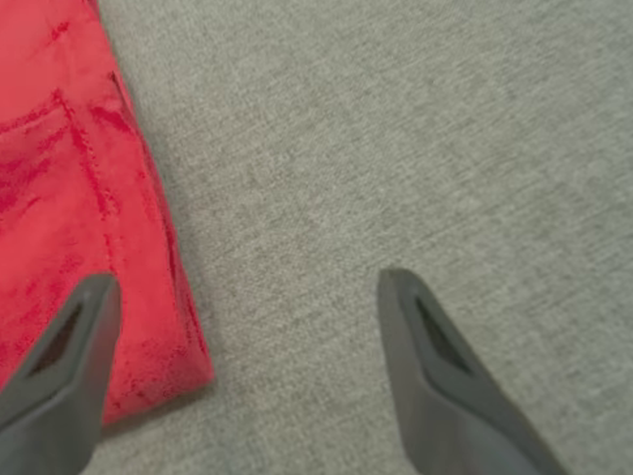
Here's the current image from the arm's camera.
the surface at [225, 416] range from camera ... 123 millimetres.
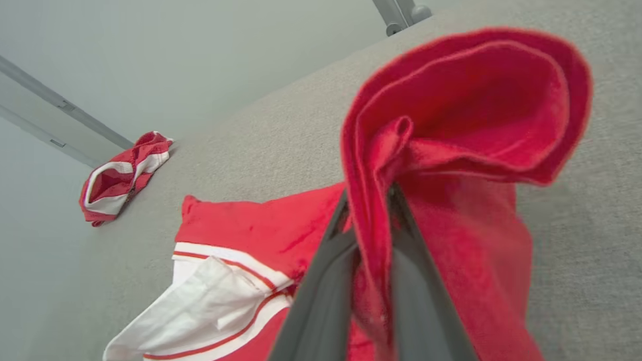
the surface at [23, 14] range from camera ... 753 millimetres.
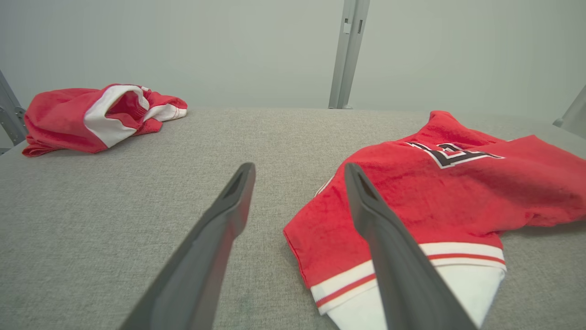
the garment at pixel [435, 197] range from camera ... 187 millimetres.
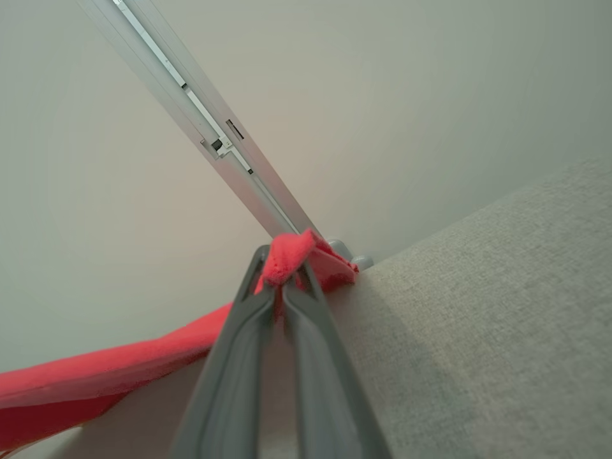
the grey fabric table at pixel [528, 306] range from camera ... 134 millimetres.
